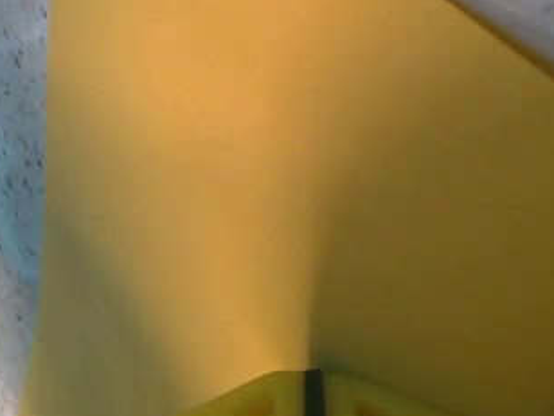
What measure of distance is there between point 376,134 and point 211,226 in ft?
0.120

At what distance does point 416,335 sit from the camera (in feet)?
0.259

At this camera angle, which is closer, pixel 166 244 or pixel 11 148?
pixel 166 244

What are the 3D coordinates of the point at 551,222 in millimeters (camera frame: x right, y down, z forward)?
(24, 1, 61)

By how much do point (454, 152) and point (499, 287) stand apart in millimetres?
14

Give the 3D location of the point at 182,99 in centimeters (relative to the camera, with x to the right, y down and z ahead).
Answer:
(-1.3, -1.5, 9.6)

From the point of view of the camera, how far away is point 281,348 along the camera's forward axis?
0.099 meters

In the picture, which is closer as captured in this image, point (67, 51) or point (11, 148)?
point (67, 51)

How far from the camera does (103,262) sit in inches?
5.25

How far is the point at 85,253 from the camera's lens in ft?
0.455

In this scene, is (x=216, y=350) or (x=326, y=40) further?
(x=216, y=350)

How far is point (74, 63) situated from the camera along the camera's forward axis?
0.115 metres

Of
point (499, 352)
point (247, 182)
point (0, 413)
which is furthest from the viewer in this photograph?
point (0, 413)

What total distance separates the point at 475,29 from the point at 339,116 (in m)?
0.020

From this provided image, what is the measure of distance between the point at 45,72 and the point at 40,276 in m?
0.055

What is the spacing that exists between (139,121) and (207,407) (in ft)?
0.147

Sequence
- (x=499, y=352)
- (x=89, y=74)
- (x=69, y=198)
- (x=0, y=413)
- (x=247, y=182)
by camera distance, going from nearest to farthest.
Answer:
(x=499, y=352), (x=247, y=182), (x=89, y=74), (x=69, y=198), (x=0, y=413)

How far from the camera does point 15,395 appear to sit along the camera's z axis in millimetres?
214

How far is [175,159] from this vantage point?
0.102 metres

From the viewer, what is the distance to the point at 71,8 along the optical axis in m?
0.110

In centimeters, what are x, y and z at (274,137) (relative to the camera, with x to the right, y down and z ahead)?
(0.0, -0.9, 8.5)

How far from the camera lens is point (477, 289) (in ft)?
0.230
